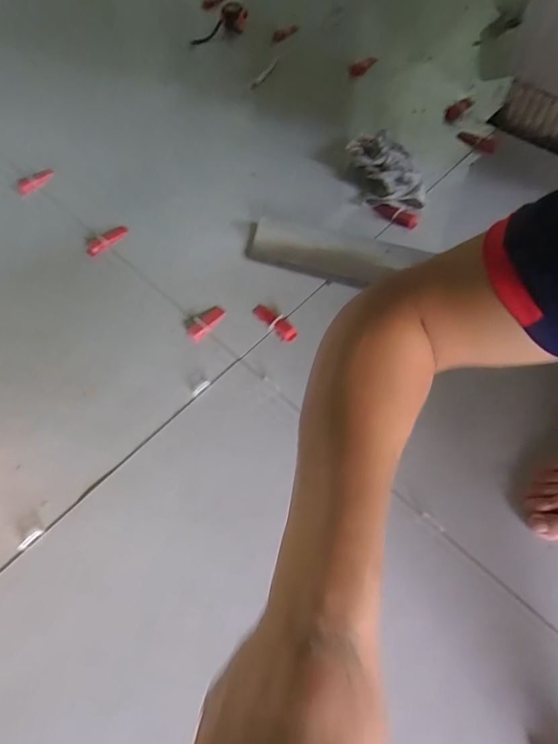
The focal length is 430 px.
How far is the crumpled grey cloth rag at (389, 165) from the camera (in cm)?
83.9
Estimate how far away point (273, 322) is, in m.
0.71
